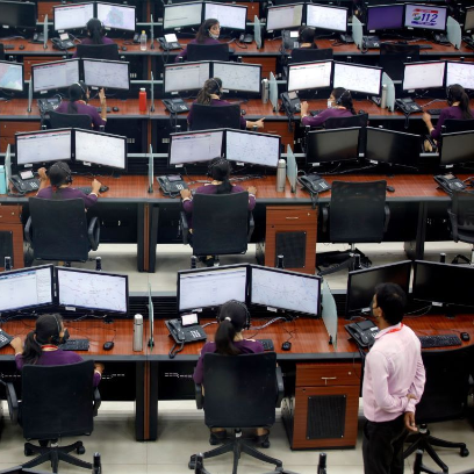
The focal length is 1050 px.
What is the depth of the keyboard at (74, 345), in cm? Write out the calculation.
Opposite edges: (60, 344), (89, 344)
Real size ≈ 19.0 cm
Size in the image = 89 - 60 = 29 px
Depth = focal length * real size / size in the image = 1050 * 19.0 / 29 = 687.9 cm
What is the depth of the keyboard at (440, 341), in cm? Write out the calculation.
Opposite edges: (420, 342), (461, 340)
Real size ≈ 26.3 cm
Size in the image = sqrt((461 - 420)^2 + (342 - 340)^2) = 41 px
Depth = focal length * real size / size in the image = 1050 * 26.3 / 41 = 673.5 cm
